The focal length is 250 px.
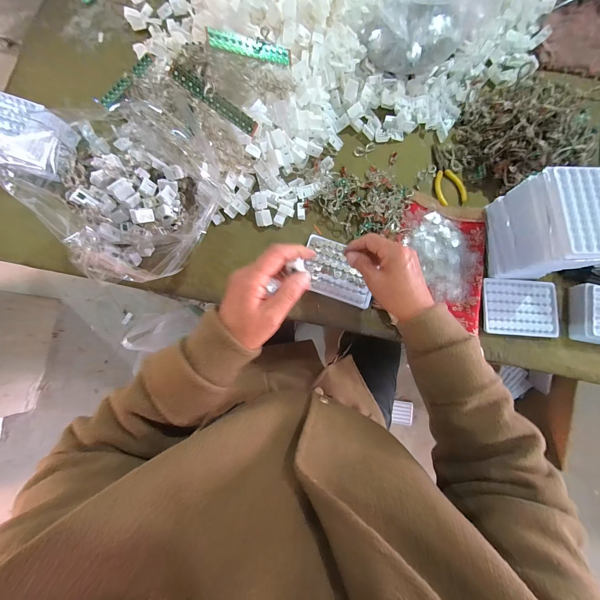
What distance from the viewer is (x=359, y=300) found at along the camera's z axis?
1.391 feet

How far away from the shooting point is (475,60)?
487mm

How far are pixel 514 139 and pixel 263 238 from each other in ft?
1.483

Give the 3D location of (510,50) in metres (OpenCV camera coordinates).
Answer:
(0.414, -0.491, 0.497)

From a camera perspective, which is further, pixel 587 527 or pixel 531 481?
pixel 587 527

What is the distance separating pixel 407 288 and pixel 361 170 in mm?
290

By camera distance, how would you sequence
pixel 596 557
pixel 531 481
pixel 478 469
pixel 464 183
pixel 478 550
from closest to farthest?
pixel 478 550
pixel 531 481
pixel 478 469
pixel 464 183
pixel 596 557

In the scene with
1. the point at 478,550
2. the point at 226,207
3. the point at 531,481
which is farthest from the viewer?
the point at 226,207

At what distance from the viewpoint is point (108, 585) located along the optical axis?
5.44 inches

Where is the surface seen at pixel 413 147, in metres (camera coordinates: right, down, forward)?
(0.217, -0.290, 0.481)

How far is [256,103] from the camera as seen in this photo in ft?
1.297

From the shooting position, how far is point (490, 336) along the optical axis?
0.429 metres

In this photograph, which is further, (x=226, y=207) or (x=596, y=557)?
(x=596, y=557)

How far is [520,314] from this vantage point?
1.426 ft

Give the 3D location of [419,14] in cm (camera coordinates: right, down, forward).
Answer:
(19.2, -45.9, 40.6)

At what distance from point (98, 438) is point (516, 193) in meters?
0.614

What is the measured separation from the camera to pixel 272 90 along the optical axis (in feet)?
1.283

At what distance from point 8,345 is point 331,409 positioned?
119.9cm

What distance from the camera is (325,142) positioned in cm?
46.2

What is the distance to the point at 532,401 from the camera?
3.129ft

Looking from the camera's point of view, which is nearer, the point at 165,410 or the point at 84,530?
the point at 84,530

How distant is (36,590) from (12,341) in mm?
1159

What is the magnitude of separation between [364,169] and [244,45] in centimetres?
25.5
